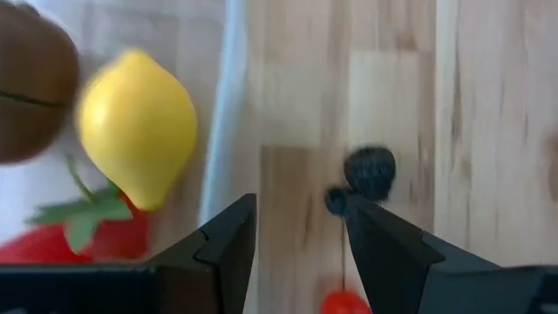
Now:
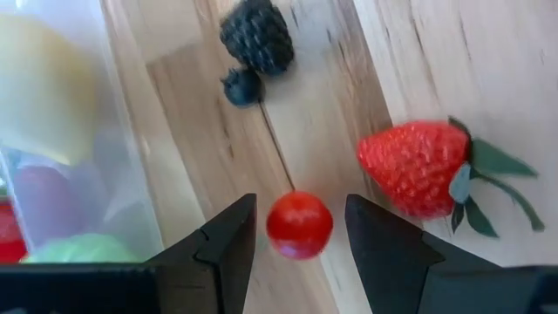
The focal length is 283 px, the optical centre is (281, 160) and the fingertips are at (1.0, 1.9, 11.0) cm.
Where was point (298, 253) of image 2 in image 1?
out of view
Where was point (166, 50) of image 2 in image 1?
[285, 143]
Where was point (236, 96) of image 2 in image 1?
[335, 206]
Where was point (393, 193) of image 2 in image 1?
out of view
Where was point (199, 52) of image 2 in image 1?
[310, 155]
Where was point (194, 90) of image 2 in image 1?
[294, 182]
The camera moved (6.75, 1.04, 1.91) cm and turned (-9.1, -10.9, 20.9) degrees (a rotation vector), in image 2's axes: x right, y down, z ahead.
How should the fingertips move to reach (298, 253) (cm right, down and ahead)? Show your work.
Same point in image 1: out of view, so can't triangulate
Depth by eye ≈ 9.9 cm
Right of the camera = (x - centre x) * depth / focal length = (298 - 281) * 9.9 / 283 = 0.6 cm
Down from the camera = (y - centre y) * depth / focal length = (253 - 160) * 9.9 / 283 = 3.3 cm
From the fingertips = (right, down, depth) - fingertips = (0.6, 3.3, 9.9) - (1.0, 1.9, 11.0) = (-0.4, 1.4, -1.1) cm
Is that point where the fingertips would close? yes
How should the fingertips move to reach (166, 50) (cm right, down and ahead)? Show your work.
Same point in image 1: (285, 143)
Lens distortion: small
Without the rotation = (285, 143) rotated by (9.1, 10.9, -20.9) degrees = (324, 87)
Shift in x = 324 - 166 = 158 px
Pixels from centre = 324 - 281 = 43 px
Depth = (focal length * move right - pixels from centre * move ahead) / shift = (283 * 6.75 - 43 * 1.91) / 158 = (1910.25 - 82.13) / 158 = 1828.12 / 158 = 11.6 cm
Right of the camera = (x - centre x) * depth / focal length = (166 - 281) * 11.6 / 283 = -4.7 cm
Down from the camera = (y - centre y) * depth / focal length = (50 - 160) * 11.6 / 283 = -4.5 cm
From the fingertips = (right, down, depth) - fingertips = (-4.7, -4.5, 11.6) - (1.0, 1.9, 11.0) = (-5.7, -6.4, 0.6) cm
Is that point where the fingertips would close? no
